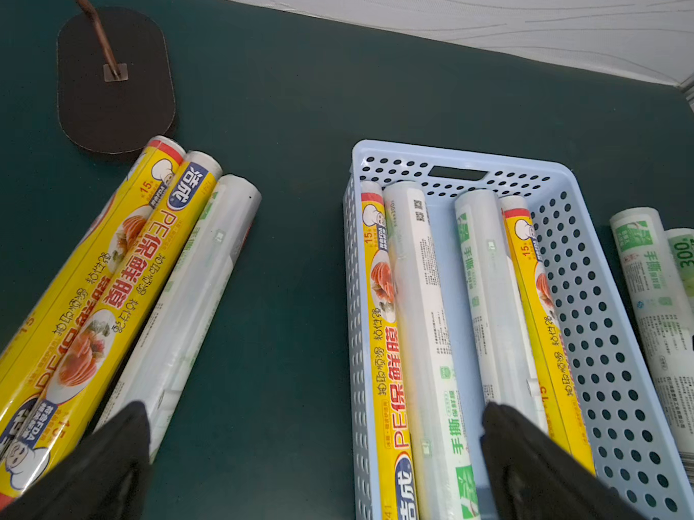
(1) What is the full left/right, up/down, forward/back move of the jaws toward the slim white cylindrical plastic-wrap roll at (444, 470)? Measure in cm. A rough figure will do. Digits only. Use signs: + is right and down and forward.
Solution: 10, 19, 10
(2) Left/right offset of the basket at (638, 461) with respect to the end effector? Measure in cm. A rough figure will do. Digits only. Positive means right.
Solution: 27
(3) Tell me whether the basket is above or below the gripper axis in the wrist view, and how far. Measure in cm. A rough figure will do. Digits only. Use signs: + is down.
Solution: 21
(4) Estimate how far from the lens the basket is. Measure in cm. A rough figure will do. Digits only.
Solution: 29
